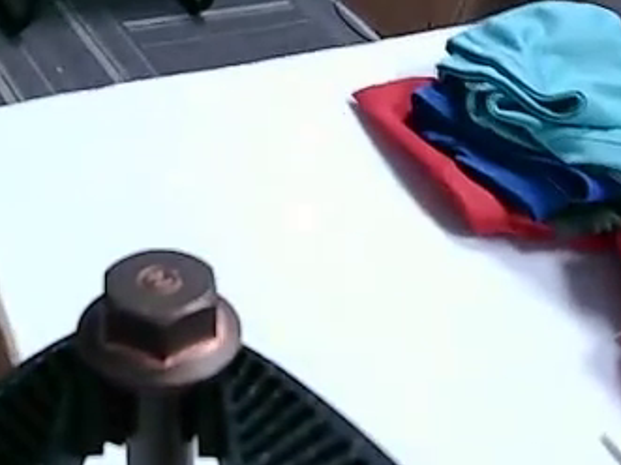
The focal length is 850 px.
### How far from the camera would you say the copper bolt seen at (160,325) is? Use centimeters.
11.4 cm.

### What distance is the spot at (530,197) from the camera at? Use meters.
0.504 m.

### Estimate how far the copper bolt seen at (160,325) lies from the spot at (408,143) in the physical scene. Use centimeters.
44.4 cm.

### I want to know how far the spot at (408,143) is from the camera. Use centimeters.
54.5 cm.

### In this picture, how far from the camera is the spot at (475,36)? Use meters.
0.600 m.

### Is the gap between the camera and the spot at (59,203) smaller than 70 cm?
Yep.

